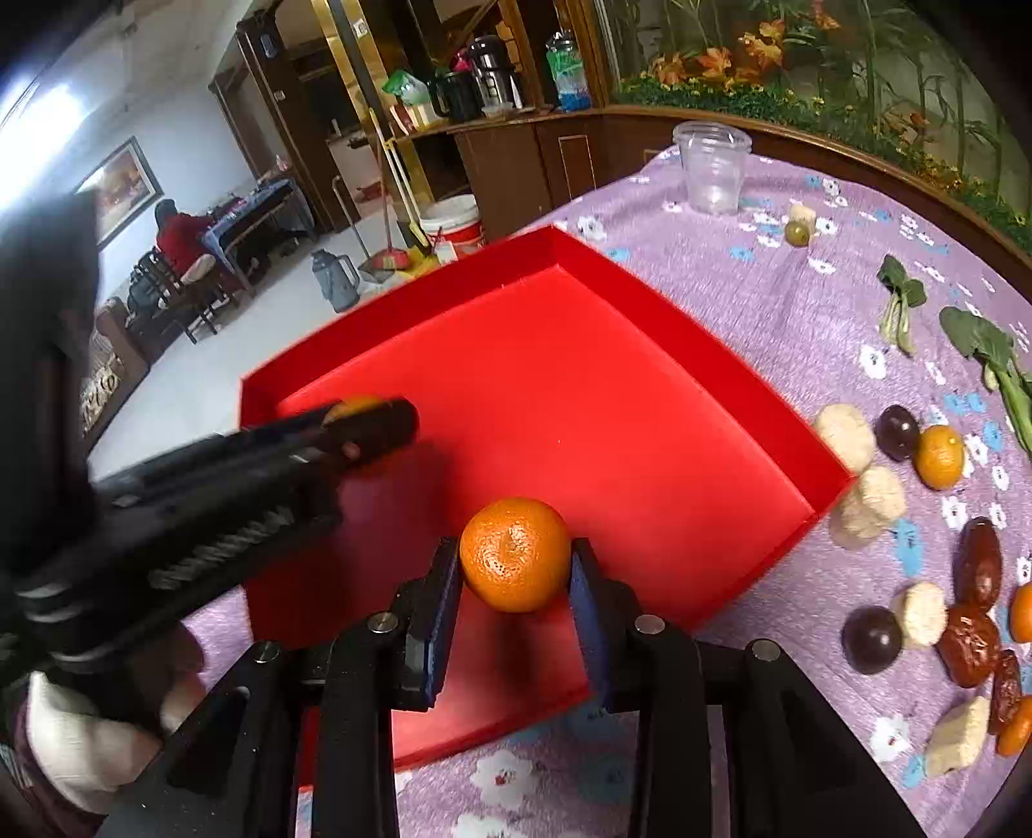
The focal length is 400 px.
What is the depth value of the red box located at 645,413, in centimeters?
roughly 17.9 cm
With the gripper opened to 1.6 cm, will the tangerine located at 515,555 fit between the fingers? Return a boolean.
false
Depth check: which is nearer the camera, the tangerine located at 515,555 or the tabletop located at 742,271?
the tangerine
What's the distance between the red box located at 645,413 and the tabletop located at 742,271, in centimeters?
roughly 16.6 cm
